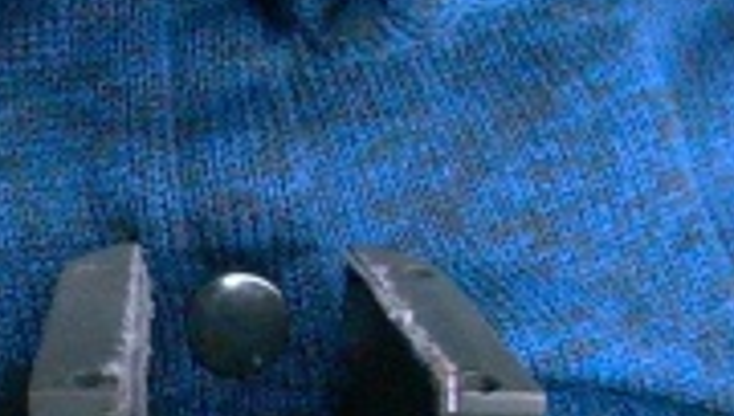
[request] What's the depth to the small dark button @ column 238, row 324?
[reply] The distance between the lens and the small dark button @ column 238, row 324 is 101 mm.
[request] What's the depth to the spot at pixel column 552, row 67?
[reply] The distance between the lens and the spot at pixel column 552, row 67 is 137 mm.
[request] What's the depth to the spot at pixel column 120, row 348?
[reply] The distance between the lens and the spot at pixel column 120, row 348 is 74 mm.
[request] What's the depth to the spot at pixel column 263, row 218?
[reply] The distance between the lens and the spot at pixel column 263, row 218 is 114 mm.
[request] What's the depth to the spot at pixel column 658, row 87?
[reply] The distance between the lens and the spot at pixel column 658, row 87 is 141 mm.
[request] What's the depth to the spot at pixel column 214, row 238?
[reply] The distance between the lens and the spot at pixel column 214, row 238 is 113 mm.
